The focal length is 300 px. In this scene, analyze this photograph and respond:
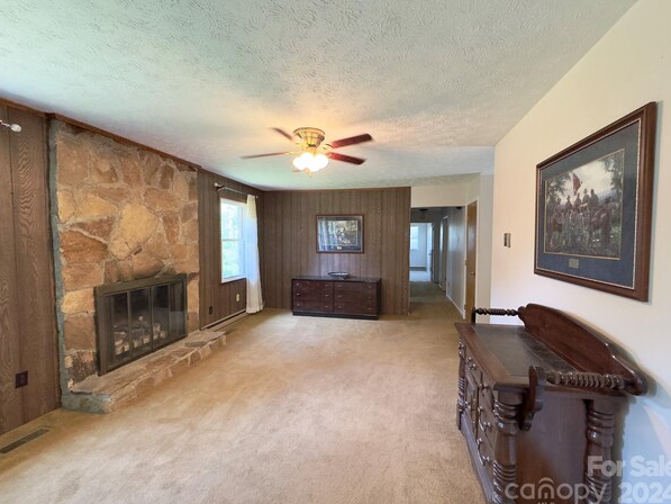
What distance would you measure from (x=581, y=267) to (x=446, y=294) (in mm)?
6054

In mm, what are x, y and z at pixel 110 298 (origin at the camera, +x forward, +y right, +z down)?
(2823, -2081, 432)

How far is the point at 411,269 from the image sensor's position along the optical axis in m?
12.3

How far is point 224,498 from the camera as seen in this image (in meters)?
1.60

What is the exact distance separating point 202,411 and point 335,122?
8.32 feet

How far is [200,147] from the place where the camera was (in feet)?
10.3

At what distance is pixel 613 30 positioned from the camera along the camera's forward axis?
4.10 feet

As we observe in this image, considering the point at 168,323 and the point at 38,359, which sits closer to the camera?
the point at 38,359

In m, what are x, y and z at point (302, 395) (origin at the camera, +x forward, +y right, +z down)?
(2.64, -0.28, 1.27)

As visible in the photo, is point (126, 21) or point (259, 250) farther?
point (259, 250)

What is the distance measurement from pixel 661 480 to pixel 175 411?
283 cm

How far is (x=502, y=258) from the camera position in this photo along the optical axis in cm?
253

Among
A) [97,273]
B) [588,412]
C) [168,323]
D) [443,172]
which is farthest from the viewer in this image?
[443,172]

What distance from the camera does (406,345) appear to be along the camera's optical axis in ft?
12.6

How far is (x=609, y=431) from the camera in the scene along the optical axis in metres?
1.17

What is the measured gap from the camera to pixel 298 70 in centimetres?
166

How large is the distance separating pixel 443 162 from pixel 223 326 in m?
3.96

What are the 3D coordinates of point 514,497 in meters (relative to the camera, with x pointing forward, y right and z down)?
(1.29, 0.79, 1.08)

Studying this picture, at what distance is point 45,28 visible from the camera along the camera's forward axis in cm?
138

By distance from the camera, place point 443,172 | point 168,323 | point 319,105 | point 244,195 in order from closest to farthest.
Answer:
point 319,105 < point 168,323 < point 443,172 < point 244,195

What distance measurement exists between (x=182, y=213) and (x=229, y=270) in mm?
1539

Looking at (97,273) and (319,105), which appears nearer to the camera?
(319,105)

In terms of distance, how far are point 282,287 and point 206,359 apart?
2583 mm
